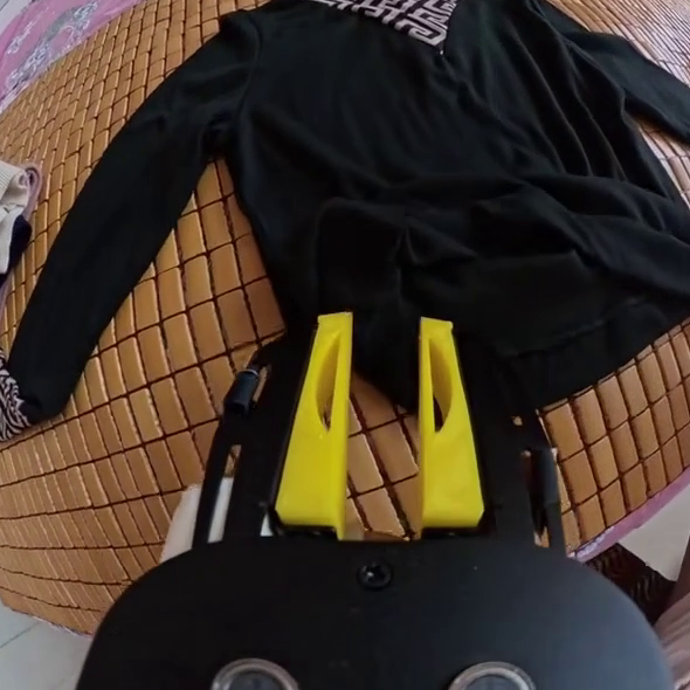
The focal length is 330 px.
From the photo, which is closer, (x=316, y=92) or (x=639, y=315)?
(x=639, y=315)

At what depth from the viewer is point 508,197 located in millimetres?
204

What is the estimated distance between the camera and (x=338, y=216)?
0.686ft

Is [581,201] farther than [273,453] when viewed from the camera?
Yes

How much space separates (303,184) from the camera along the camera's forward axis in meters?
0.22

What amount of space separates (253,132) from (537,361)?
0.903 ft

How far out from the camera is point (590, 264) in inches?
7.65

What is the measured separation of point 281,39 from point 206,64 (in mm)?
81

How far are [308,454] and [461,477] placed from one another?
0.116 feet

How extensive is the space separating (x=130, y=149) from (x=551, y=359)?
15.72 inches

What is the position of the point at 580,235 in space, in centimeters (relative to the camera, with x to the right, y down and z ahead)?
(17.6, -8.0, 19.7)

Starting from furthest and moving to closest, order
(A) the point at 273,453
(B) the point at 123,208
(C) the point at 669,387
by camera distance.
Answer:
(B) the point at 123,208 > (C) the point at 669,387 > (A) the point at 273,453

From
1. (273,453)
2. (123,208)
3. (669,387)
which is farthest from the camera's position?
(123,208)

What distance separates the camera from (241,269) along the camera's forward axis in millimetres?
228

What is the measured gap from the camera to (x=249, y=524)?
0.06 metres

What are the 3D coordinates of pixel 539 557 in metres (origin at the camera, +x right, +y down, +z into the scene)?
(0.034, 0.040, 0.046)

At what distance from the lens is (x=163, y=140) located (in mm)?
236

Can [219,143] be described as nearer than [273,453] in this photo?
No

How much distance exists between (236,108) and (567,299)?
11.99 inches

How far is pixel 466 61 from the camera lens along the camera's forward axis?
0.702 feet

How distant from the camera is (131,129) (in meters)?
0.24

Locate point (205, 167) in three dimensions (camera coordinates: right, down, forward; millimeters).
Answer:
(-120, -142, 237)

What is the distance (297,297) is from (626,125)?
0.35m
